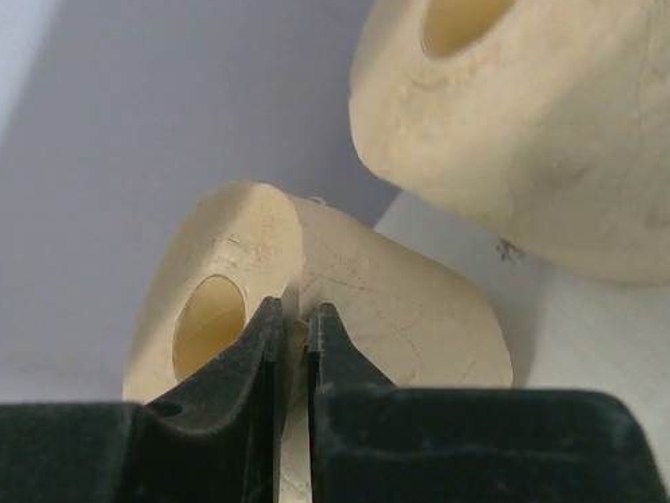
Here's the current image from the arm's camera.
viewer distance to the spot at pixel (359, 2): 313 millimeters.
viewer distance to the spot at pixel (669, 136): 131 millimeters.
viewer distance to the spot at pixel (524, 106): 126 millimeters.
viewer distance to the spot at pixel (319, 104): 342 millimeters.
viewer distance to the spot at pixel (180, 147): 338 millimeters.
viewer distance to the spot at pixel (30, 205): 331 millimeters.
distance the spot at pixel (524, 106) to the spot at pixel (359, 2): 221 millimeters.
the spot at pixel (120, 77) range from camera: 302 millimeters.
